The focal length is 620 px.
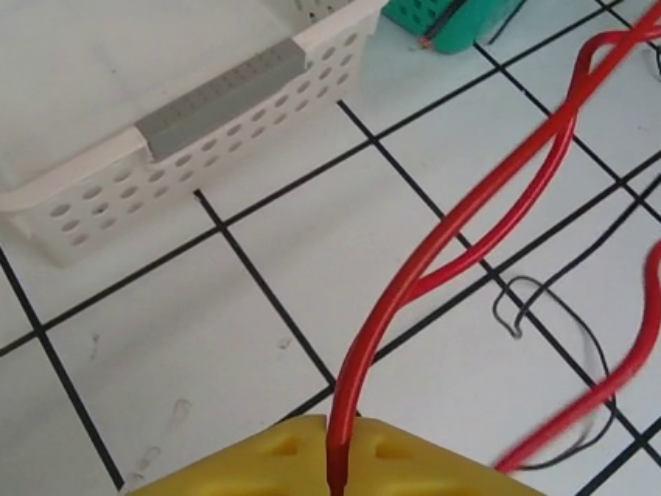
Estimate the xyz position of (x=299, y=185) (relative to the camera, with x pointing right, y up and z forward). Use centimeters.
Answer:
(-1.7, 3.4, 33.1)

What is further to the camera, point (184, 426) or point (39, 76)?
point (39, 76)

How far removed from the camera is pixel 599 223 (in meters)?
0.333

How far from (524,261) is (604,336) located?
0.052 m

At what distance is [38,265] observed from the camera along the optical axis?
0.301 meters

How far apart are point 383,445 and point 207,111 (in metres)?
0.196

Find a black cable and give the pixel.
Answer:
(576, 321)

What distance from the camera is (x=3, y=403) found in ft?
0.890

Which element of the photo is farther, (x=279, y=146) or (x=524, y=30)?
(x=524, y=30)

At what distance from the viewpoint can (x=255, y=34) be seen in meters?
0.373

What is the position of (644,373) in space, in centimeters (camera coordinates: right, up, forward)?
(15.0, -6.0, 29.7)

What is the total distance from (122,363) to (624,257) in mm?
258

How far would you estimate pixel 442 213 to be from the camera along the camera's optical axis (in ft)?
1.079

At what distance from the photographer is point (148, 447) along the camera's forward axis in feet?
0.878

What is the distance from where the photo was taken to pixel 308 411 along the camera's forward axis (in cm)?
27.9

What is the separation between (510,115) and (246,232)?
17.1 cm

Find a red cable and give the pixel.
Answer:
[490, 181]

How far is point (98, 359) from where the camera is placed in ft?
0.928

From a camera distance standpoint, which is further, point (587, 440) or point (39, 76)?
point (39, 76)
